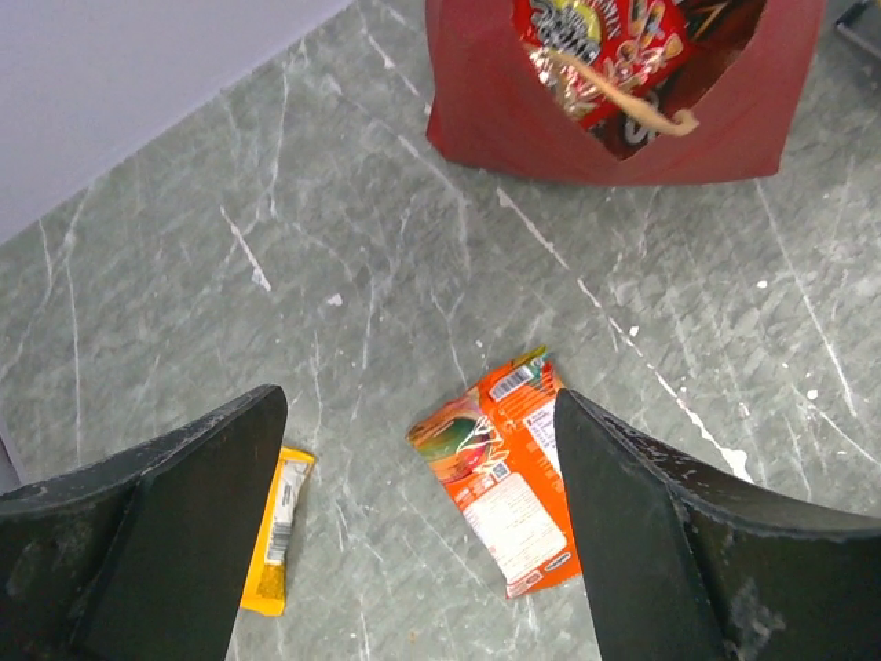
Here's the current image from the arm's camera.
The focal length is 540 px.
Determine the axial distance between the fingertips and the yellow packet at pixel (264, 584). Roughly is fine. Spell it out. four centimetres
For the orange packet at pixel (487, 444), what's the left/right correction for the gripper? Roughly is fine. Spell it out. right by three centimetres
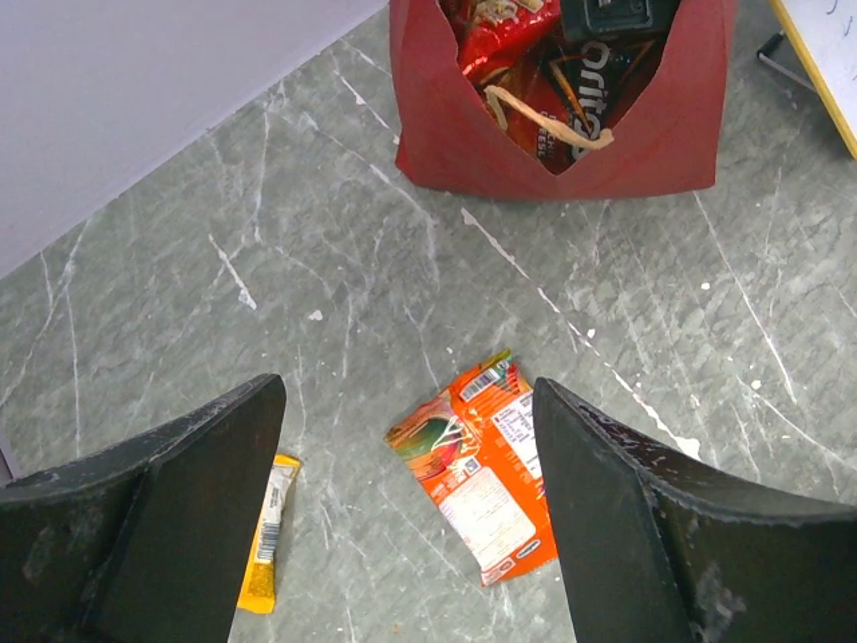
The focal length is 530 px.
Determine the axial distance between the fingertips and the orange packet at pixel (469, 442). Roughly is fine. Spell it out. twelve centimetres
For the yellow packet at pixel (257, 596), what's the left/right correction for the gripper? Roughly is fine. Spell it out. left by fourteen centimetres
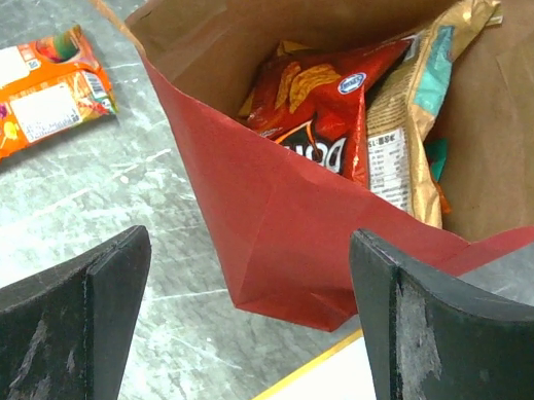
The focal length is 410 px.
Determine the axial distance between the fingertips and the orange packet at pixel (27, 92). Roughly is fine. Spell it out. twenty-eight centimetres
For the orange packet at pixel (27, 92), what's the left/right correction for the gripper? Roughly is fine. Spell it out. left by twenty-six centimetres
